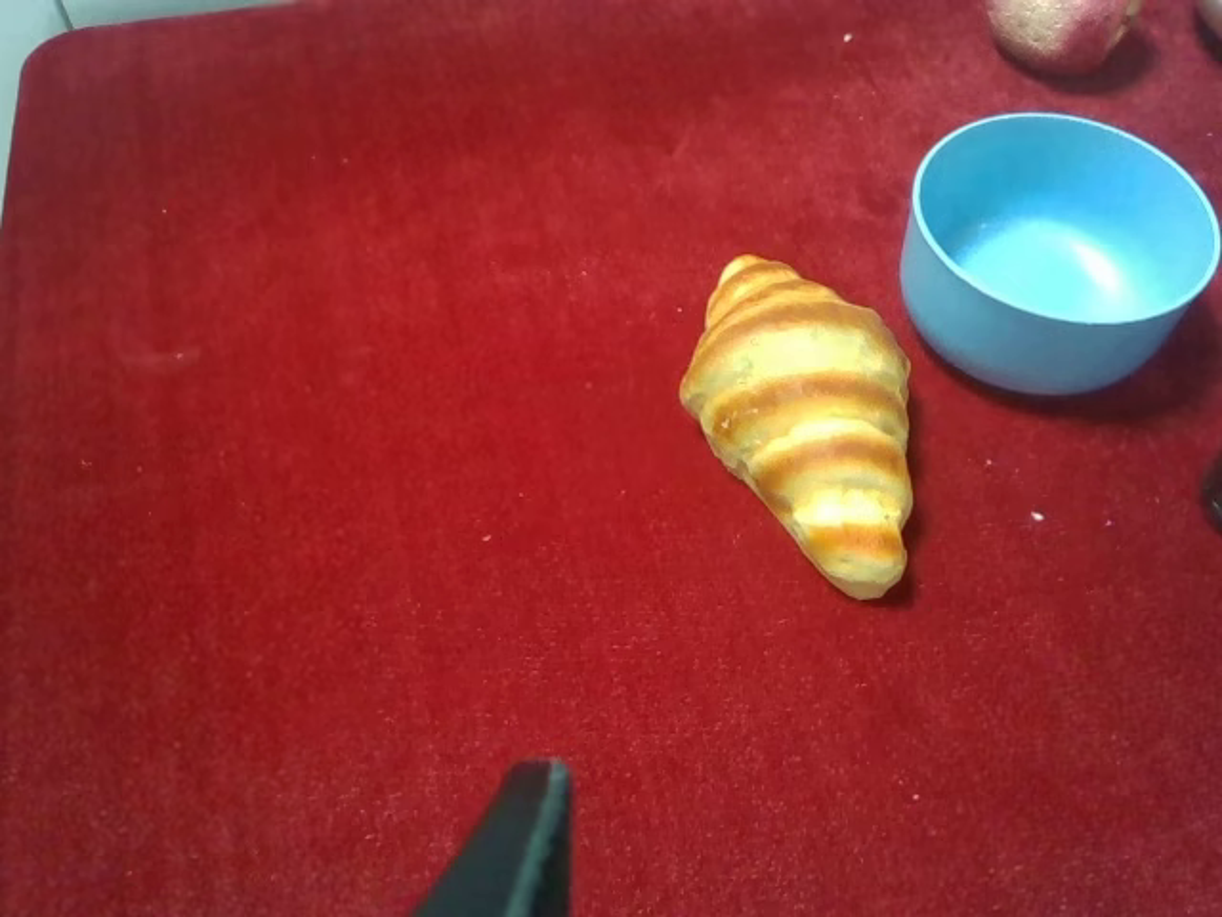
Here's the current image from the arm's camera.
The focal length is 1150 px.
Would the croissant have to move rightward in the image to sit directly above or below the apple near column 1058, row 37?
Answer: yes
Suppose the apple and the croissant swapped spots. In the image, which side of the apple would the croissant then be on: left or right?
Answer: right
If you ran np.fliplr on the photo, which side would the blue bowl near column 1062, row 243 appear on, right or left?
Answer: left
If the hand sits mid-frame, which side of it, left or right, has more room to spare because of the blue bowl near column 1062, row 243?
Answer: left
